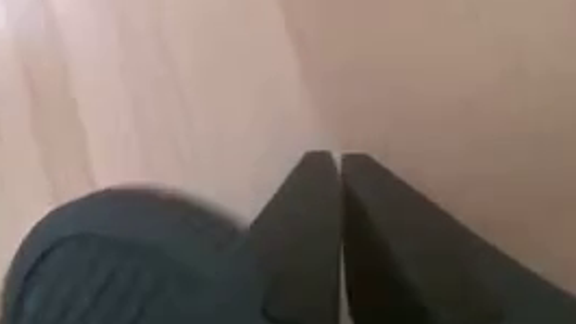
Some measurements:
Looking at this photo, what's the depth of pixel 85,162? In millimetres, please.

260 mm

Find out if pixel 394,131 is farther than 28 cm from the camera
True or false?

false

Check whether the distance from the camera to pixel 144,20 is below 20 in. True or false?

true

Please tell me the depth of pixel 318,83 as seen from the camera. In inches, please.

8.1 in

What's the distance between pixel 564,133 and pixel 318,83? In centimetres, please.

6.9 cm

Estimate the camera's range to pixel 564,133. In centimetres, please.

17.1 cm

